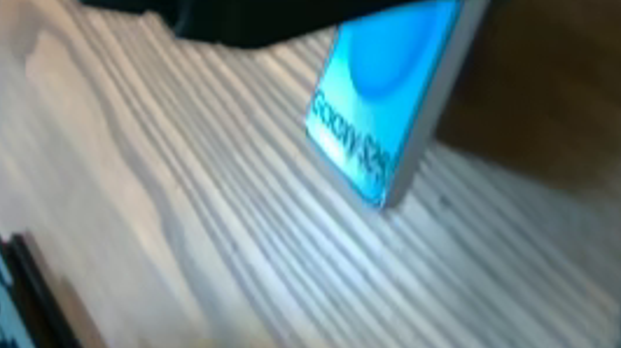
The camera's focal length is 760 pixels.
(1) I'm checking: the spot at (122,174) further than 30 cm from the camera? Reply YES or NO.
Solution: YES
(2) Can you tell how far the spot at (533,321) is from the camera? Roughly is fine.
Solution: About 23 cm
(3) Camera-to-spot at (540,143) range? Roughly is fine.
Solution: About 23 cm
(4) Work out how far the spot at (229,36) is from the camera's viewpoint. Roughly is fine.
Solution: About 15 cm
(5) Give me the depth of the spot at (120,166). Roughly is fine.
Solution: About 42 cm
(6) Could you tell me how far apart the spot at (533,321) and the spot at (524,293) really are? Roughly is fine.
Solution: About 1 cm
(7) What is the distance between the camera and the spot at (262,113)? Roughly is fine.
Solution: About 33 cm
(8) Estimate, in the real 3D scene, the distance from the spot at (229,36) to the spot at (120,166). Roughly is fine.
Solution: About 28 cm
